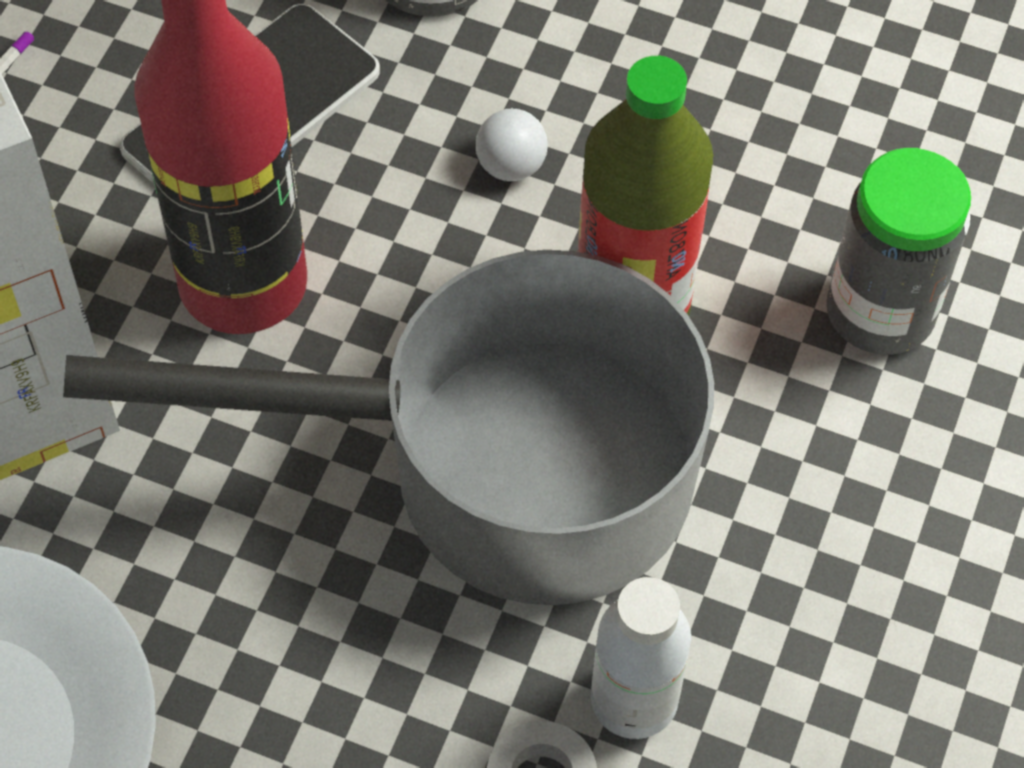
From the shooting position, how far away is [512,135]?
4.300ft

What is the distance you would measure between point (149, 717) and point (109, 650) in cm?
4.7

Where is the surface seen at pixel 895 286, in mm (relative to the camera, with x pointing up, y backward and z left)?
(53, -1218, -209)

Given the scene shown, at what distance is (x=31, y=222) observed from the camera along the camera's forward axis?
106.4 cm

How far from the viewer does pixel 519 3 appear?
4.632 ft

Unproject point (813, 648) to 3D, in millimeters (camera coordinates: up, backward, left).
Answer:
(-142, -1198, -162)

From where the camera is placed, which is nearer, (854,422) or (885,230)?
(885,230)

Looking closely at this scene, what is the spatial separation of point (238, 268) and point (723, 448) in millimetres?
289

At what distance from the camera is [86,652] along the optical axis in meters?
1.180

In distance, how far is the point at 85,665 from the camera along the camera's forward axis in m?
1.179

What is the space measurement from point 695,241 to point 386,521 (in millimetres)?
229

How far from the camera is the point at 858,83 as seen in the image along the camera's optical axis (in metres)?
1.384

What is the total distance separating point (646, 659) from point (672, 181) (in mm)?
247

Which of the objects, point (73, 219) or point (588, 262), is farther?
point (73, 219)

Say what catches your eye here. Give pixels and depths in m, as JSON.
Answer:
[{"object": "bottle", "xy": [648, 181], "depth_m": 1.149}, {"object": "ball", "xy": [511, 144], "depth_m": 1.311}]

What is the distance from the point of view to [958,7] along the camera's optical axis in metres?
1.414

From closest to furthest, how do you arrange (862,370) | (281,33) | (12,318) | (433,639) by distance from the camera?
(12,318), (433,639), (862,370), (281,33)

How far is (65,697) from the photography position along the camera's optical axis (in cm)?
117.6
